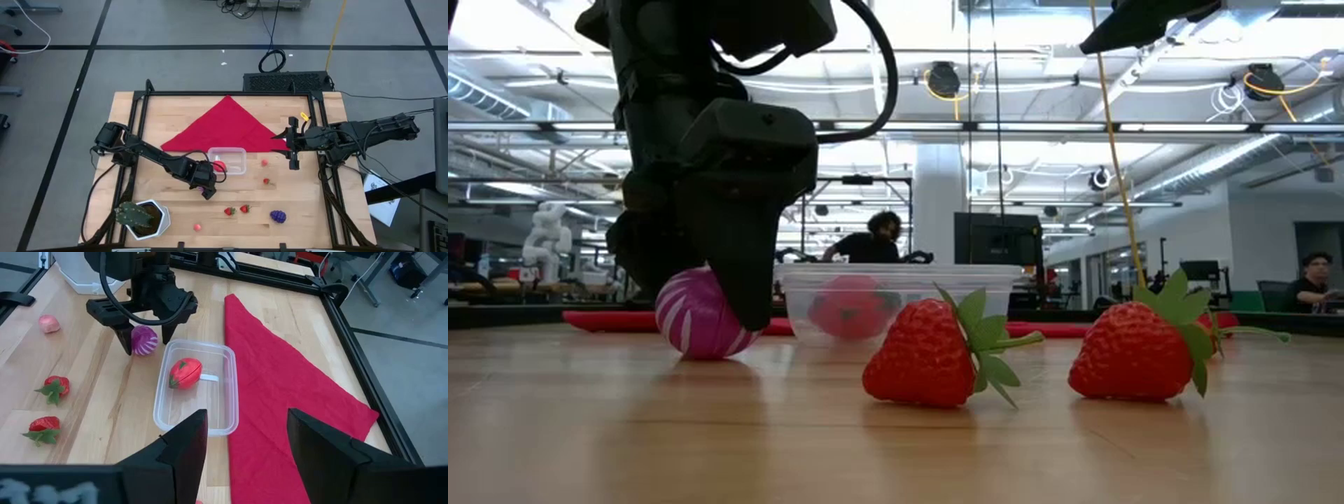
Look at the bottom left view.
Moving forward 700 millimetres along where it's aimed, does the hand stay short of the tub at pixel (196, 385)? -> No.
left/right distance from the fingertips to the tub at pixel (196, 385) -> Left by 63 millimetres.
